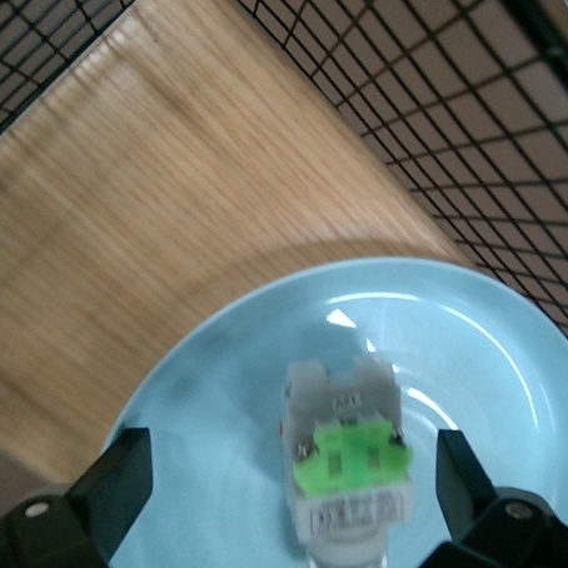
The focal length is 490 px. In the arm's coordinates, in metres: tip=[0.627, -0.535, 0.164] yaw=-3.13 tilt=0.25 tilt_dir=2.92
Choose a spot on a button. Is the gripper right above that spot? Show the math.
Button: at (345, 468)
Where the gripper would land: (293, 456)
Gap right in the picture: about 0.012 m
Gap up in the picture: about 0.007 m, ignoring height (the point only appears below the landing spot because of the viewpoint)
Picture right, in the arm's axes = (cos(yaw), sin(yaw)) = (cos(-3.13), sin(-3.13)) = (-1.000, -0.012)
Picture up, in the arm's axes = (-sin(yaw), cos(yaw)) = (0.012, -1.000)
Move = gap right * picture right + gap up * picture up = 0.012 * (-1.000, -0.012) + 0.007 * (0.012, -1.000) = (-0.012, -0.007) m
Goal = tip + move = (0.627, -0.535) + (-0.012, -0.007) = (0.615, -0.542) m
Distance to move = sqrt((-0.012)^2 + (-0.007)^2) = 0.014 m
Lined up (within 0.02 m)? 0.014 < 0.02, so yes
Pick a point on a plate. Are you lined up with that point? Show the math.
Plate: at (508, 380)
Where the gripper would land: (293, 456)
Gap right in the picture: about 0.083 m
Gap up in the picture: about 0.017 m
Picture right, in the arm's axes = (cos(yaw), sin(yaw)) = (cos(-3.13), sin(-3.13)) = (-1.000, -0.012)
Picture up, in the arm's axes = (-sin(yaw), cos(yaw)) = (0.012, -1.000)
Move = gap right * picture right + gap up * picture up = 0.083 * (-1.000, -0.012) + 0.017 * (0.012, -1.000) = (-0.083, -0.018) m
Goal = tip + move = (0.627, -0.535) + (-0.083, -0.018) = (0.544, -0.553) m
Distance to move = sqrt((-0.083)^2 + (-0.018)^2) = 0.085 m
Lined up (within 0.02 m)? 0.085 >= 0.02, so no
